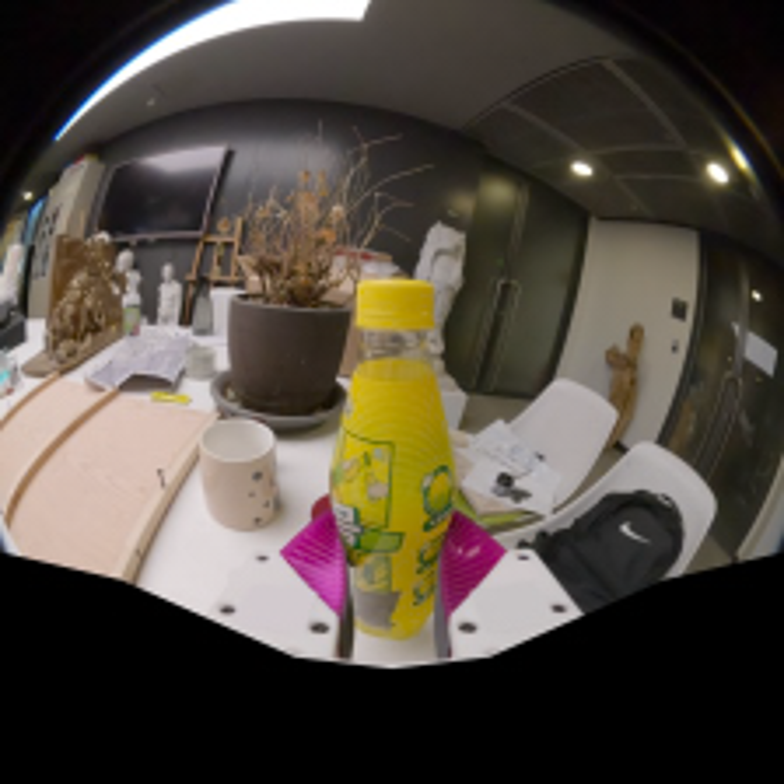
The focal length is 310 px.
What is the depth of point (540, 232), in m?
2.870
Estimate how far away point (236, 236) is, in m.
2.028
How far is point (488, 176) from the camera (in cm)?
250.7
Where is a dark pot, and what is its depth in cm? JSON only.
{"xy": [285, 362], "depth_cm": 45.7}
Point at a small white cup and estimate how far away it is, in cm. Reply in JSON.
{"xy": [239, 463], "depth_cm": 25.4}
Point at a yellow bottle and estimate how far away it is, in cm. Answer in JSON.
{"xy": [393, 470], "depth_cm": 10.0}
